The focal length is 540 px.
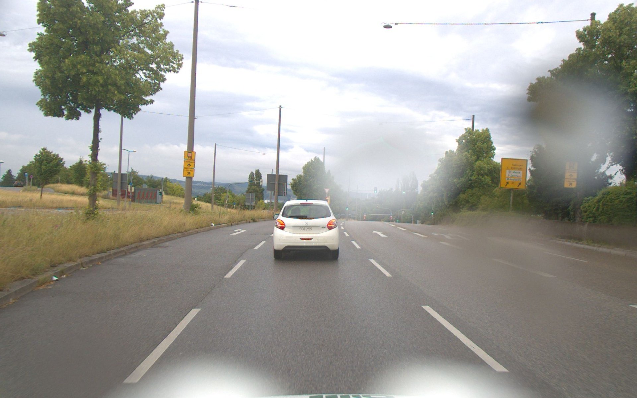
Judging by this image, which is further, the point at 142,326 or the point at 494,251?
the point at 494,251

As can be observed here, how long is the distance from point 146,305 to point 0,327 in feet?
6.05

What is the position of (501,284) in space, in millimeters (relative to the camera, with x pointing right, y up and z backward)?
(3353, -1598, -10110)

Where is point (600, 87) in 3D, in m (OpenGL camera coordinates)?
(13.07, 4.88, -25.28)

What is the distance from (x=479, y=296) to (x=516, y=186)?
29115 mm

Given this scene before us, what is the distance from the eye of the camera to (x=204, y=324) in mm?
6508

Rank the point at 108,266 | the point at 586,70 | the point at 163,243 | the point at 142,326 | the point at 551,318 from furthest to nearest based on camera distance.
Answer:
the point at 586,70 → the point at 163,243 → the point at 108,266 → the point at 551,318 → the point at 142,326

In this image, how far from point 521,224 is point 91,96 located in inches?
955

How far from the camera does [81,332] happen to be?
616cm

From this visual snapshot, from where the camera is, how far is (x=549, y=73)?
27169 millimetres

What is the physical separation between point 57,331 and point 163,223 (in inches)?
563

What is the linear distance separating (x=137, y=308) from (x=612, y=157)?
24.9 meters

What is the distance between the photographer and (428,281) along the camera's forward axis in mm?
10246

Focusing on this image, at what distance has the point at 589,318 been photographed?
717cm

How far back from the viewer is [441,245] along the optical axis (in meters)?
18.3

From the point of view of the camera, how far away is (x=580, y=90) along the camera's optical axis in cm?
2533

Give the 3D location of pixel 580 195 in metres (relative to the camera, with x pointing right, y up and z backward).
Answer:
(13.61, 0.00, -28.40)

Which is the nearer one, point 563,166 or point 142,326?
point 142,326

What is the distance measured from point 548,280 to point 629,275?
10.6ft

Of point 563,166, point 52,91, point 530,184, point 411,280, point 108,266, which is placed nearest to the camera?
point 411,280

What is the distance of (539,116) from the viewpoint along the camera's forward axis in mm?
25782

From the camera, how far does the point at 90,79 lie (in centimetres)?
1648

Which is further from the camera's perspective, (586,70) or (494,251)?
(586,70)
